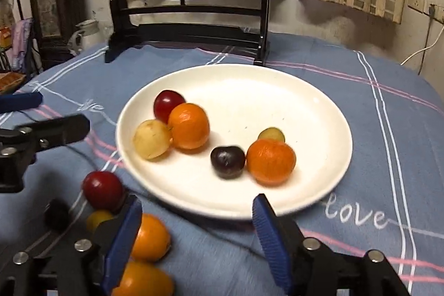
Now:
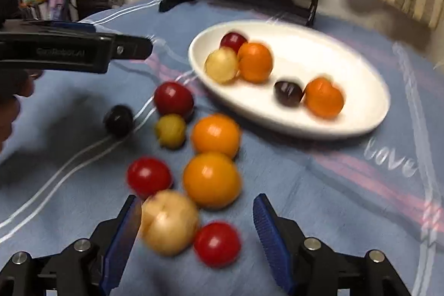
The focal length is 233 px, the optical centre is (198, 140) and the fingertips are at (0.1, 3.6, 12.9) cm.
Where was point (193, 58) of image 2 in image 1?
[120, 138]
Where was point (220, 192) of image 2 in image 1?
out of view
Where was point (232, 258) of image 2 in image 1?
out of view
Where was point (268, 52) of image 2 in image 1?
[203, 112]
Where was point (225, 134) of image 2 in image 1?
[149, 235]
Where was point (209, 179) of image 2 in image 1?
[130, 289]
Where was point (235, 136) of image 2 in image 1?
[161, 235]
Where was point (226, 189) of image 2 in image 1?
out of view
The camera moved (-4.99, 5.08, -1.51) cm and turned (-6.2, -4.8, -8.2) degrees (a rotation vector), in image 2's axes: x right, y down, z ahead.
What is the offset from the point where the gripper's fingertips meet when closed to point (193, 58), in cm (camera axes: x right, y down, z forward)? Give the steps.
In image 1: (120, 138)
Lens distortion: small
With the camera's turn undone = (120, 138) rotated by (6.2, 4.8, 8.2) degrees = (143, 103)
Disparity in x = 143 − 193 = -50 px
Pixels from centre = 143 − 198 = -55 px
Depth = (focal length × move right − pixels from centre × move ahead) / disparity = (233 × (-4.99) − (-55) × (-1.51)) / (-50) = (-1162.67 − 83.05) / (-50) = -1245.72 / (-50) = 24.9 cm
Right of the camera ≈ -0.6 cm
Down from the camera ≈ -9.1 cm
Offset = (right, down, depth) − fingertips = (-0.6, -9.1, 24.9) − (0.1, 3.6, 12.9) = (-0.7, -12.7, 12.0) cm
Between the fingers? no
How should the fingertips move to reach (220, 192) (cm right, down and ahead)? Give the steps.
In image 1: out of view, so can't triangulate
Estimated depth ≈ 14.3 cm
Right of the camera = (x − centre x) × depth / focal length = (220 − 198) × 14.3 / 233 = 1.4 cm
Down from the camera = (y − centre y) × depth / focal length = (192 − 140) × 14.3 / 233 = 3.2 cm
Offset = (right, down, depth) − fingertips = (1.4, 3.2, 14.3) − (0.1, 3.6, 12.9) = (1.3, -0.4, 1.4) cm
Between the fingers? maybe
